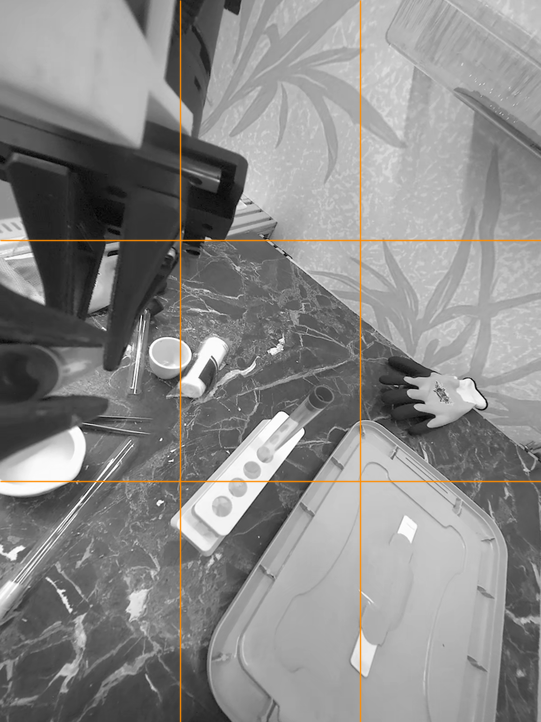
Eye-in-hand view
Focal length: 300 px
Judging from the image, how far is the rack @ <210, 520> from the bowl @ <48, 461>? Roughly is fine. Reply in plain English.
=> Approximately 15 centimeters.
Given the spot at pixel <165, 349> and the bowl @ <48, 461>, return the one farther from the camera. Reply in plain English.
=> The spot at pixel <165, 349> is the more distant one.
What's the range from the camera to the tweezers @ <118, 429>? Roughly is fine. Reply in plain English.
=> Its depth is about 32 centimeters.
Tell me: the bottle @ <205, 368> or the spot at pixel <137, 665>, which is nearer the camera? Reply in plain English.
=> The spot at pixel <137, 665> is nearer.
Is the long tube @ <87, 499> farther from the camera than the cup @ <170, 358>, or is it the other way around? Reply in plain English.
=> It would be the cup.
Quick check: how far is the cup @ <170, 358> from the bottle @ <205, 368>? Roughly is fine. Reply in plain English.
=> That's roughly 4 centimeters.
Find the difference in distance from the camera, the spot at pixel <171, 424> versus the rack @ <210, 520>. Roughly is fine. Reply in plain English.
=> The spot at pixel <171, 424> sits 9 centimeters further back.
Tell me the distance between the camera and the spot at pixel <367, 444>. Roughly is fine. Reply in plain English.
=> Approximately 43 centimeters.
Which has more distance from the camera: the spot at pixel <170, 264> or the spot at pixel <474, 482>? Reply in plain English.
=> The spot at pixel <474, 482> lies farther out.
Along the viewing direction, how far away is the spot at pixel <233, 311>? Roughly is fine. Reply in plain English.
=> It's 49 centimeters away.
